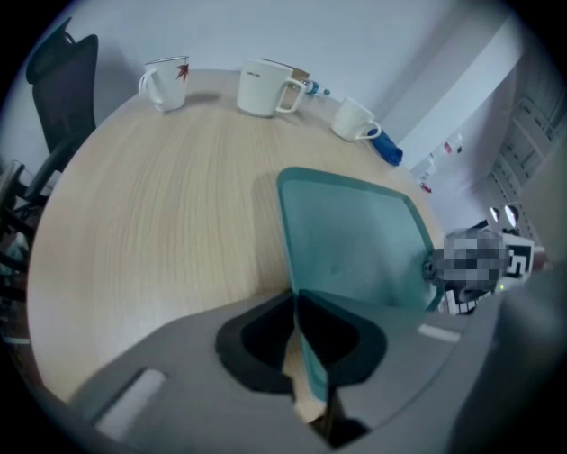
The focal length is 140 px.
**Question:** please estimate depth for the spot at x=264, y=117
**Answer:** about 9 inches

**Question:** is the spot at x=270, y=279 further away than 2.1 inches from cam
Answer yes or no.
**Answer:** yes

**Question:** How far back from the lens is the spot at x=217, y=116?
**Answer:** about 7 inches

**Question:** Estimate the distance that separates the spot at x=217, y=116 and the spot at x=264, y=117.
**Answer:** about 3 inches

**Question:** what is distance of the spot at x=227, y=252 to the camera
**Answer:** about 4 inches

**Question:** hey which is further back, the spot at x=337, y=214 or the spot at x=411, y=194
**Answer:** the spot at x=411, y=194

**Question:** Let me check the distance from the spot at x=270, y=279 to the spot at x=337, y=214.
**Answer:** about 4 inches

